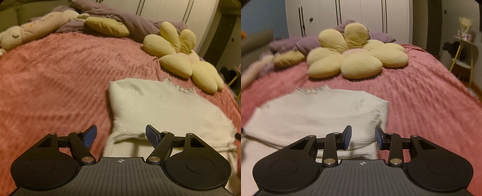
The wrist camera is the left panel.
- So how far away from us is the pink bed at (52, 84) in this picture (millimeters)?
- About 237mm.
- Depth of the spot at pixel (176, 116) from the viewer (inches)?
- About 9.5in.
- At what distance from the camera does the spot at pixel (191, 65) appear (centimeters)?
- About 44.1cm.
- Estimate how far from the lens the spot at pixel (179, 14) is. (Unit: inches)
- About 51.1in.
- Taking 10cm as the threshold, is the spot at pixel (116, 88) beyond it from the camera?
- Yes.
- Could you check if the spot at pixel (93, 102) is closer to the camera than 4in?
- No.
